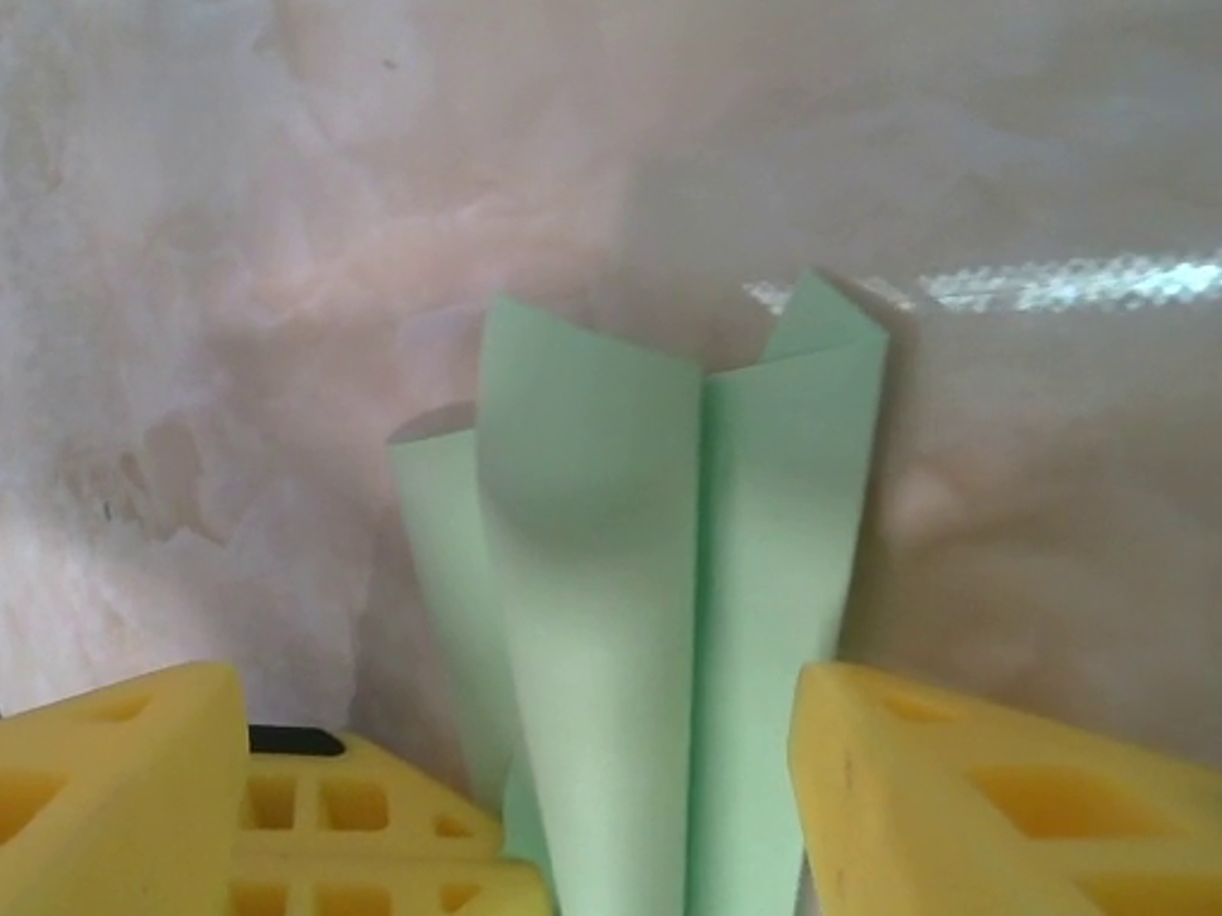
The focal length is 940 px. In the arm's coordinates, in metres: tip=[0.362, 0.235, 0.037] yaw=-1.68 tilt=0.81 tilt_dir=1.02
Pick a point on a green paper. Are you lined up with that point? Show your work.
Green paper: pixel (787, 419)
Going straight down, the gripper lands at: (614, 656)
Error right in the picture ≈ 0.015 m
Error up in the picture ≈ 0.028 m
Picture right, in the arm's axes = (cos(yaw), sin(yaw)) = (cos(-1.68), sin(-1.68)) = (-0.109, -0.994)
Picture up, in the arm's axes = (-sin(yaw), cos(yaw)) = (0.994, -0.109)
Move = error right × picture right + error up × picture up = 0.015 × (-0.109, -0.994) + 0.028 × (0.994, -0.109) = (0.026, -0.018) m
Goal = tip + move = (0.362, 0.235) + (0.026, -0.018) = (0.388, 0.217) m
Distance to move = √(0.026² + (-0.018)²) = 0.032 m
Lined up (within 0.02 m)? 0.032 ≥ 0.02, so no
